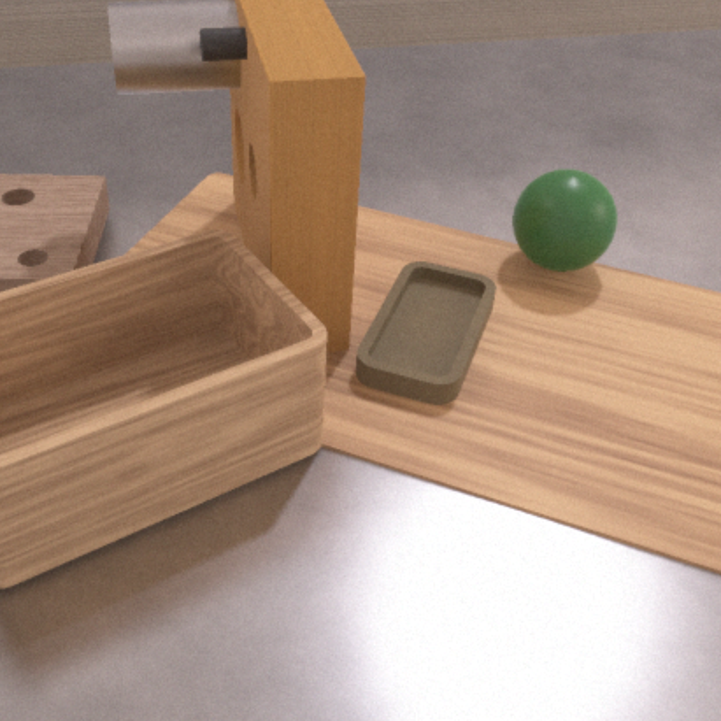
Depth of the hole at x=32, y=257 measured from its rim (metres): 0.010 metres
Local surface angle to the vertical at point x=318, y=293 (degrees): 0 degrees
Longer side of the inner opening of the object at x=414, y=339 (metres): 0.089 metres
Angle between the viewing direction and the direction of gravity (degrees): 50 degrees
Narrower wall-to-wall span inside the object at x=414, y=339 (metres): 0.043 metres
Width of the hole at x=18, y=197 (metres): 0.020 metres
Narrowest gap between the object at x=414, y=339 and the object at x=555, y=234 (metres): 0.032 metres
